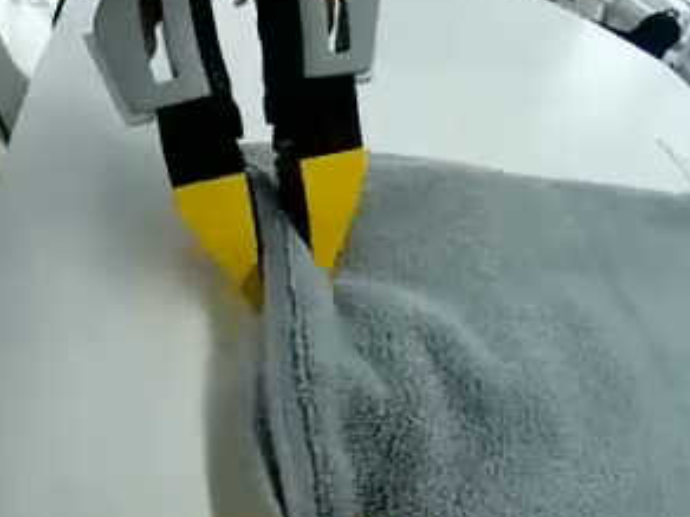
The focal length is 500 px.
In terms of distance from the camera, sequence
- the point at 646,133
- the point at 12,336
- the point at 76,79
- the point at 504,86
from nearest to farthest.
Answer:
1. the point at 12,336
2. the point at 76,79
3. the point at 504,86
4. the point at 646,133

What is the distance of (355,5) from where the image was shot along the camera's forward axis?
0.13m

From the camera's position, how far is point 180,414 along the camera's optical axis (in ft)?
0.42

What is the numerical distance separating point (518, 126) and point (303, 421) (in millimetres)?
269

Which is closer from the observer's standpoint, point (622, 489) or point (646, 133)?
point (622, 489)

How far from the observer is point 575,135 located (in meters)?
0.35

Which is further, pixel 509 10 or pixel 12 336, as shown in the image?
pixel 509 10

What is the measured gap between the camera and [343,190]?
0.15m

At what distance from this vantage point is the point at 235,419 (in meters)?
0.13

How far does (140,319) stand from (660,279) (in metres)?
0.25

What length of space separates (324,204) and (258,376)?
56 millimetres

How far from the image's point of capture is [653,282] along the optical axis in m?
0.23

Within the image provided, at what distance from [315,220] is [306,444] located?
0.07 meters

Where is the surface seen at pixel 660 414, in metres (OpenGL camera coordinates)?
(0.136, -0.062, -0.175)

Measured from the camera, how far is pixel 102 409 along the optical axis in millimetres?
120

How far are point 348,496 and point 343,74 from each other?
0.12 meters

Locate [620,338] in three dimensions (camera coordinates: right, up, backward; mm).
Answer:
(122, -32, -194)

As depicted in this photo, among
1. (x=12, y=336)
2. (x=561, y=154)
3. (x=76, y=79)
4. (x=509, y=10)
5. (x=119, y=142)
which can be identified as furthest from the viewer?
(x=509, y=10)

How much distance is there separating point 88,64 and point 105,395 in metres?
0.18

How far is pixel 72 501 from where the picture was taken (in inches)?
3.97

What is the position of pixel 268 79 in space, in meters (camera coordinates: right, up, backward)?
(-0.022, 0.055, -0.144)

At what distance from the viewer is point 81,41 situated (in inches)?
9.30

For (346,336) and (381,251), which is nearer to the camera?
(346,336)
